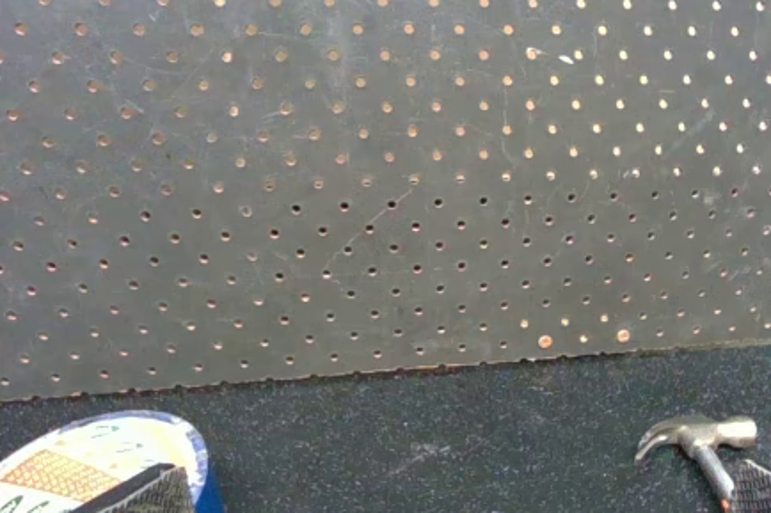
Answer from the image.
1. From the gripper's fingertips, is the hammer at (706, 446) at most 47 cm away in a straight line?
Yes
2. in the photo, which way should the gripper shift sideways to get in line with the tape at (31, 483)?
Left
3. In the picture, is the pegboard at (432, 180) further left or further right than the hammer at (706, 446)?
Left
4. To get the tape at (31, 483) to the pegboard at (432, 180), which way does it have to go in the frame: down or up?
Up
